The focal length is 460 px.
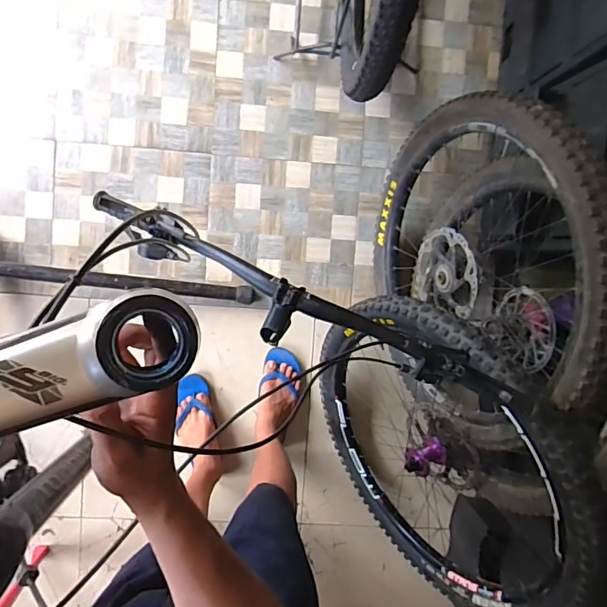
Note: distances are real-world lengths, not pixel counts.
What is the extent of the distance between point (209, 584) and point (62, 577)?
114.7cm

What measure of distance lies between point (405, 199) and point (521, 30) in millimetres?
541

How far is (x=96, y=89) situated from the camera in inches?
46.39

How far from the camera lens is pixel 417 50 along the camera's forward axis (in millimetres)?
1248

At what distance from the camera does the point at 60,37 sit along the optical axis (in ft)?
3.823

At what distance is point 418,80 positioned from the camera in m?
1.247

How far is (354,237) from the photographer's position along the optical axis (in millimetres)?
1246

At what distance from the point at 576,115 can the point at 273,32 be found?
0.765 meters

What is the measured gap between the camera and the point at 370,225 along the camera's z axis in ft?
4.105

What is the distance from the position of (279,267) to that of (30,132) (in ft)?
2.369

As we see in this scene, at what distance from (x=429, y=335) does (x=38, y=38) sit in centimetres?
121.2

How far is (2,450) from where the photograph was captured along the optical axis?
0.620 meters

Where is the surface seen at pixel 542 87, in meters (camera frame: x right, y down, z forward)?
(0.545, -0.493, 1.040)

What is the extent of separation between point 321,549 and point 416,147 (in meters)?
1.102

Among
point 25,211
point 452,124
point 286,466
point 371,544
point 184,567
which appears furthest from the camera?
point 371,544

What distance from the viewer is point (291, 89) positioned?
1.219 m

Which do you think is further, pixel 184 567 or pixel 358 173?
pixel 358 173

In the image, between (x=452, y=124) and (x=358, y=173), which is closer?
(x=452, y=124)

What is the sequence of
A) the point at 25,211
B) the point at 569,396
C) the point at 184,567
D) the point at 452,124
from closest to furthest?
the point at 184,567 < the point at 569,396 < the point at 452,124 < the point at 25,211

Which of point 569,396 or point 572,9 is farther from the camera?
point 572,9

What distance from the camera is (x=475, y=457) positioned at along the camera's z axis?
0.922 metres

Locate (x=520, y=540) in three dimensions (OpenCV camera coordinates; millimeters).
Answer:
(534, 583, 1122)

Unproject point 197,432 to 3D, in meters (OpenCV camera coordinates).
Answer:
(-0.276, 0.336, 1.192)
